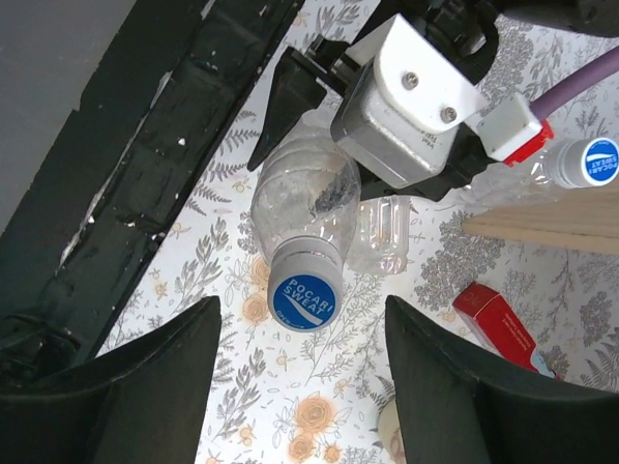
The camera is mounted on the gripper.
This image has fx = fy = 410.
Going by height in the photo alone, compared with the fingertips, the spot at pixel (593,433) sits lower.
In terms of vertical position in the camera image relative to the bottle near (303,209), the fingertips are further down.
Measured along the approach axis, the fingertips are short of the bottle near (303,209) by 0.06 m.
